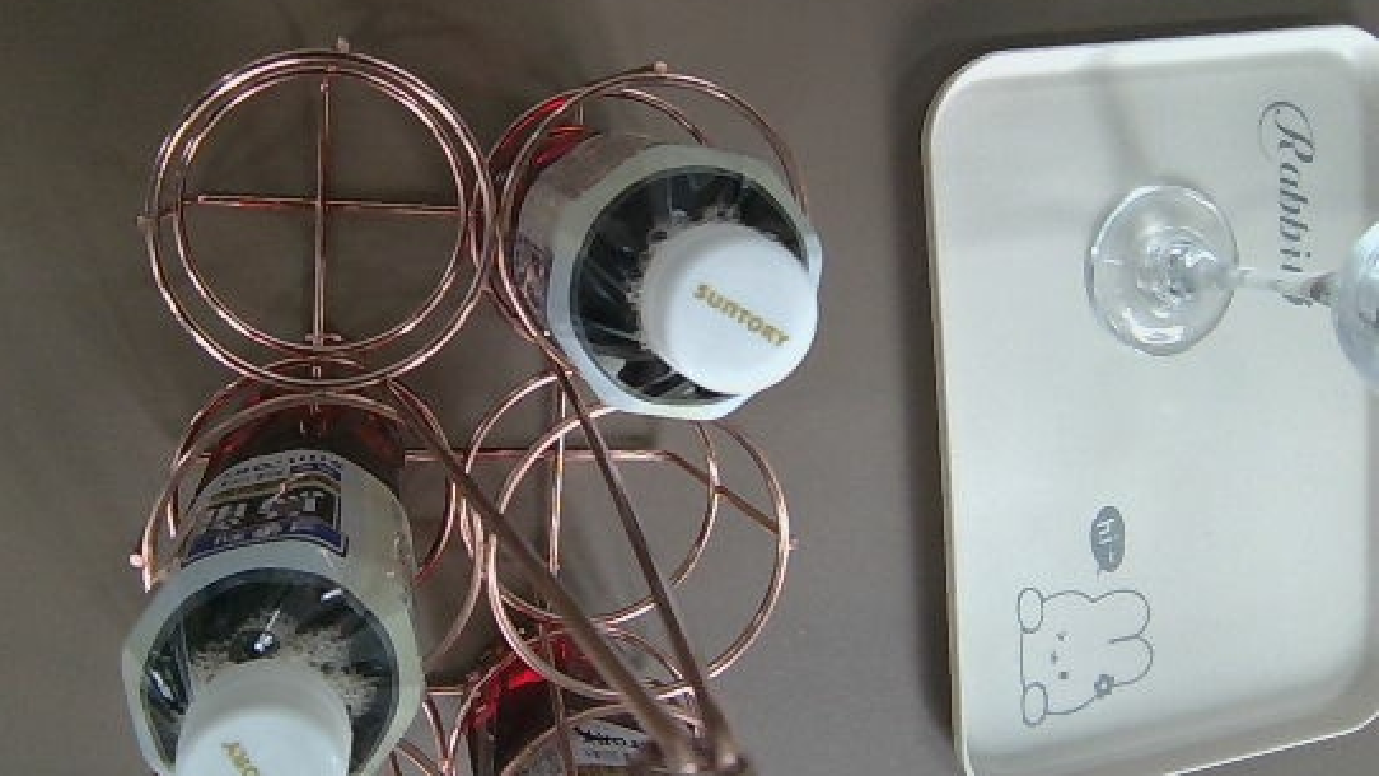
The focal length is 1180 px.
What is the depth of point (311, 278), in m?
0.414
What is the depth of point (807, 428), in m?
0.461
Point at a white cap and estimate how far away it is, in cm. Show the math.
Location: (263, 756)
Opposite edges: (176, 760), (347, 760)
Apparent size = 347 − 176 = 171 px
True size ≈ 3.0 cm
Depth = focal length × true size / apparent size = 1180 × 3.0 / 171 = 20.7 cm
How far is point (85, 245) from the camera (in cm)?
39.7
